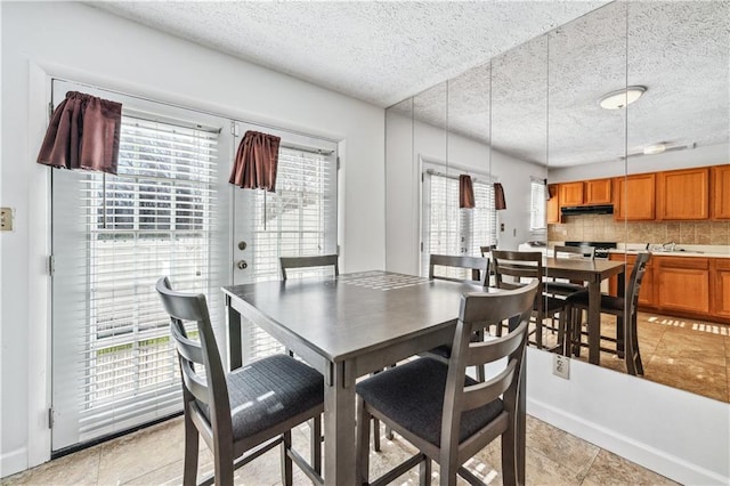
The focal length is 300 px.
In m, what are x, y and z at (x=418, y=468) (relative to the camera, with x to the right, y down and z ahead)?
(0.29, 1.22, 1.63)

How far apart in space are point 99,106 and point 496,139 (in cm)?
272

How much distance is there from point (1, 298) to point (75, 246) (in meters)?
0.37

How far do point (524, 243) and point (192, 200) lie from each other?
2.45m

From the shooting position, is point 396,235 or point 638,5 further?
point 396,235

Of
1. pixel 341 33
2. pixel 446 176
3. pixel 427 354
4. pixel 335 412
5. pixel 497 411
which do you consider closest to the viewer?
pixel 335 412

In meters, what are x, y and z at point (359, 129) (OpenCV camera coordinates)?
(-0.05, -1.13, 3.01)

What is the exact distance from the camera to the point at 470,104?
2.64m

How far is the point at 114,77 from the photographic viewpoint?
180 centimetres

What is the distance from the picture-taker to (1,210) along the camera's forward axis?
1517mm

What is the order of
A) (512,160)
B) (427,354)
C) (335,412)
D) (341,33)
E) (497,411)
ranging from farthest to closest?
1. (512,160)
2. (341,33)
3. (427,354)
4. (497,411)
5. (335,412)

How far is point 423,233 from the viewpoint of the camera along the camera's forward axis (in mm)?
3160

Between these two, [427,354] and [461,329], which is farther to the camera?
[427,354]

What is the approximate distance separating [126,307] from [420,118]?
2891 mm

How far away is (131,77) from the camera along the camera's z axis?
6.08 feet

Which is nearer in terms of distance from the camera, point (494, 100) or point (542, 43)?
point (542, 43)

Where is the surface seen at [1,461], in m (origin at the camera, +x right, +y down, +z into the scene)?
(-1.83, 1.10, 1.52)

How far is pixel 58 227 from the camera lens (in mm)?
1674

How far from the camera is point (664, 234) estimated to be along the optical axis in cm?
176

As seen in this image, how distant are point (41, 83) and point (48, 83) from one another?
1.2 inches

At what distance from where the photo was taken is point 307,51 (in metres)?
2.19

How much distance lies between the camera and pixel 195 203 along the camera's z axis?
6.91ft

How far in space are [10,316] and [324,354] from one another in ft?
6.04
